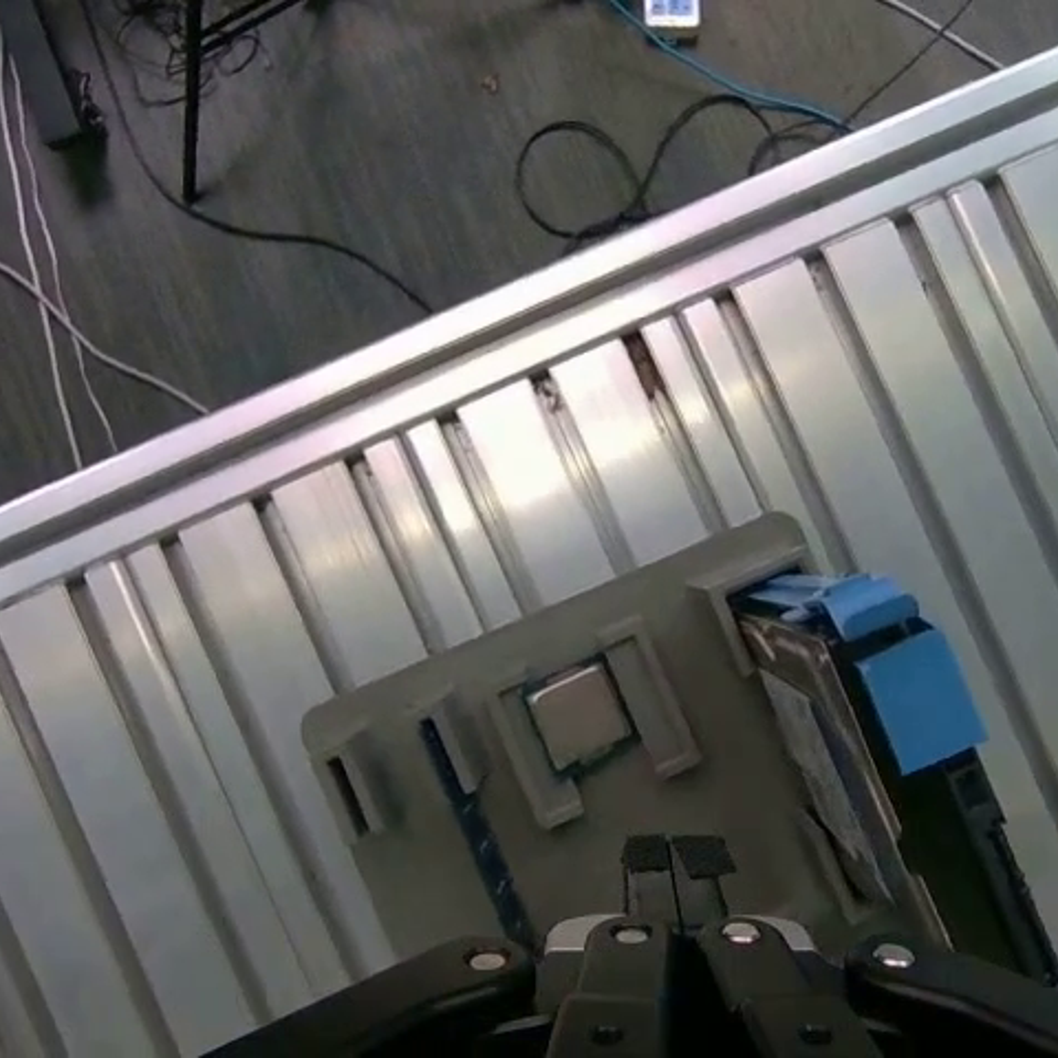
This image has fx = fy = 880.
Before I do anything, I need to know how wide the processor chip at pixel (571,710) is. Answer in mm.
32 mm
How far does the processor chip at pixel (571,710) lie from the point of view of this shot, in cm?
32.4 cm
